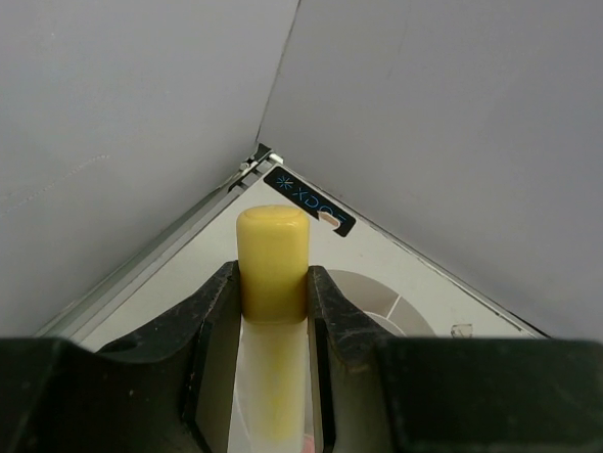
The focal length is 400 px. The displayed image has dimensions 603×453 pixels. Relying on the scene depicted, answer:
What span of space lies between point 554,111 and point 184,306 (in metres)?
0.341

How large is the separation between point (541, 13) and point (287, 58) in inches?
8.56

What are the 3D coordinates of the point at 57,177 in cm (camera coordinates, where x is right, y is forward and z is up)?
(-14.6, 23.4, 2.9)

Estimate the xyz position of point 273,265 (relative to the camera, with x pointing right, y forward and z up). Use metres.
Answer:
(-0.009, 0.129, -0.013)

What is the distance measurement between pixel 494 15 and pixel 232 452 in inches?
13.99

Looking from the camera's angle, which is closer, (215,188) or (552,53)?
(552,53)

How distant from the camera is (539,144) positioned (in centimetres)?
34.6

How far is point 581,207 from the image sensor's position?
36.4 cm

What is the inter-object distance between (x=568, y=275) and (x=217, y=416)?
1.418ft

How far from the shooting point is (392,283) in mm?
416

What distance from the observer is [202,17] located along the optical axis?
0.262m

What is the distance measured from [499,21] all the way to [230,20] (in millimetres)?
200

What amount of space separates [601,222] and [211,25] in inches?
14.52

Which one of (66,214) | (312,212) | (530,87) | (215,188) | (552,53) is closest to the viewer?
(66,214)

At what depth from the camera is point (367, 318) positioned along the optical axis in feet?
0.311

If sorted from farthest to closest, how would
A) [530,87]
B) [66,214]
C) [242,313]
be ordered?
[530,87] > [66,214] > [242,313]

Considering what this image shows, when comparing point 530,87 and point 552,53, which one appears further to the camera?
point 530,87

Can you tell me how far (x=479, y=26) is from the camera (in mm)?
310

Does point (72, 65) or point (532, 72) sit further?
point (532, 72)

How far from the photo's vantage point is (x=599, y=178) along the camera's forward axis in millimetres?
341

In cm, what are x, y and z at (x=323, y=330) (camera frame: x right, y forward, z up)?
(0.5, 8.7, -2.2)

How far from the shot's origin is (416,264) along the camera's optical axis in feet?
1.456

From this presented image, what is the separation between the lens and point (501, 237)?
1.379 feet
